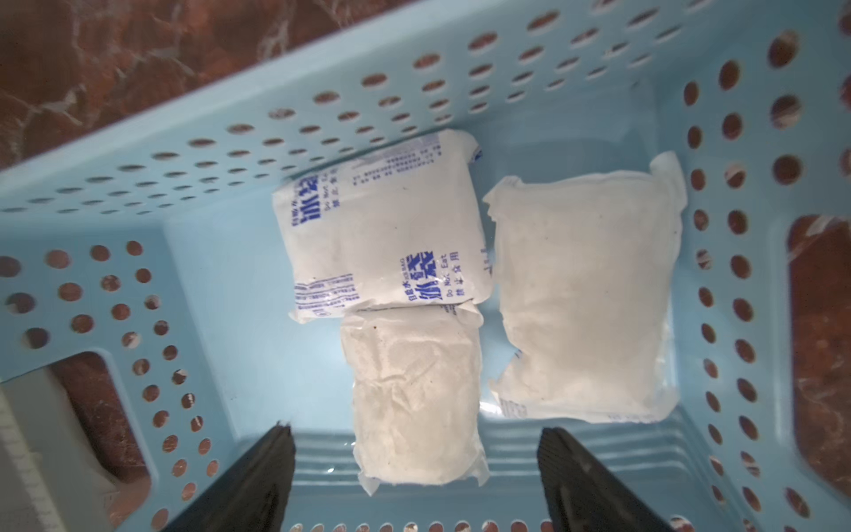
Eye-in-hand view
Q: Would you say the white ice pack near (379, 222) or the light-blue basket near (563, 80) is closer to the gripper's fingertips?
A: the white ice pack
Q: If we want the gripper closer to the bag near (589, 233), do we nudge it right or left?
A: right
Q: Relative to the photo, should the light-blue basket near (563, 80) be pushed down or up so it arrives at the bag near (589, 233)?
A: down
